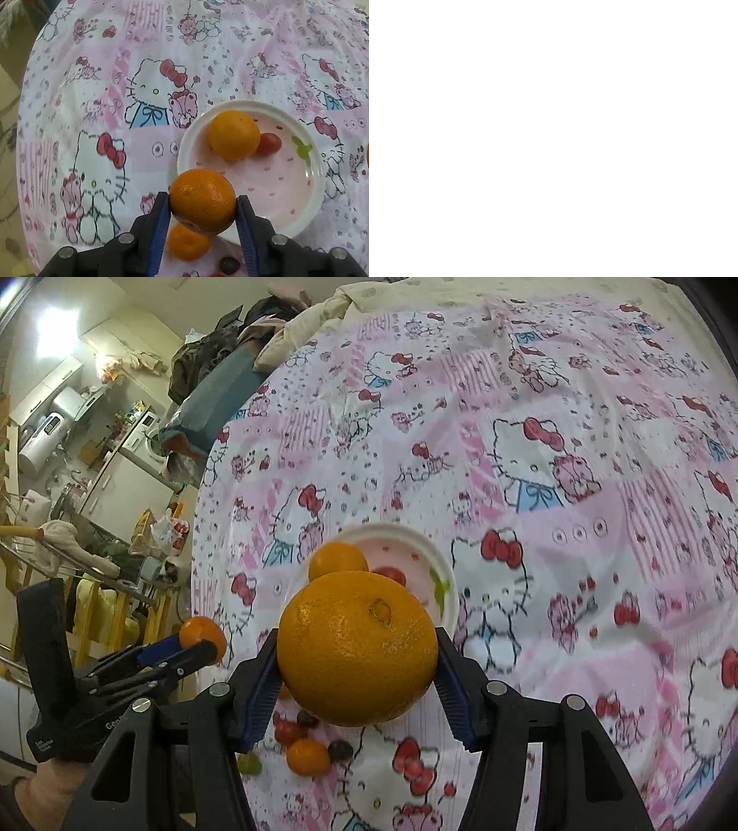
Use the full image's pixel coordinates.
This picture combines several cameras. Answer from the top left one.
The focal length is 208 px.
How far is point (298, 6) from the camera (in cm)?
41.1
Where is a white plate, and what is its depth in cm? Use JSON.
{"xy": [308, 198], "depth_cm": 24.5}
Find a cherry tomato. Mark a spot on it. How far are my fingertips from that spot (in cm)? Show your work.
Where the fingertips would meet: at (201, 201), depth ~ 13.1 cm
Cherry tomato: at (269, 143), depth ~ 26.6 cm
Forward = object depth - fingertip depth = 26.6 - 13.1 = 13.5 cm
Right of the fingertips ~ 8.9 cm
Down from the fingertips ~ -4.0 cm
Total distance = sqrt(forward**2 + right**2 + down**2) = sqrt(13.5**2 + 8.9**2 + (-4.0)**2) = 16.7 cm
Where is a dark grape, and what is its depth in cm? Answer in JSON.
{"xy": [229, 265], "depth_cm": 20.7}
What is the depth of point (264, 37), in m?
0.372
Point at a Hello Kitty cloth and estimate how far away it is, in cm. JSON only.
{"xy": [167, 32], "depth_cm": 35.7}
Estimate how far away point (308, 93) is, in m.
0.329
